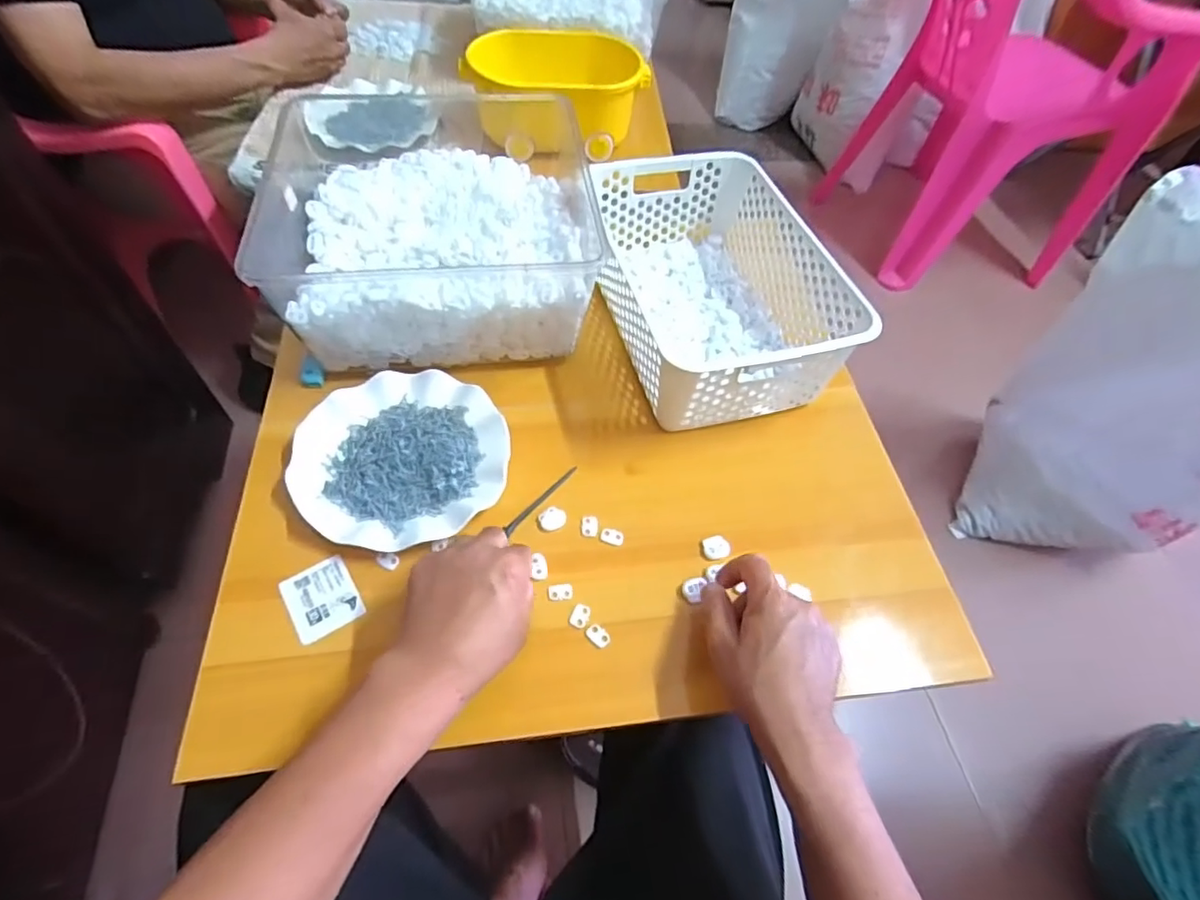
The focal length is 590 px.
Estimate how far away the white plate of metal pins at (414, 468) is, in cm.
52.9
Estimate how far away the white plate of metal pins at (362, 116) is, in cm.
84.1
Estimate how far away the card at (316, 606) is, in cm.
46.7
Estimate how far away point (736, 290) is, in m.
0.570
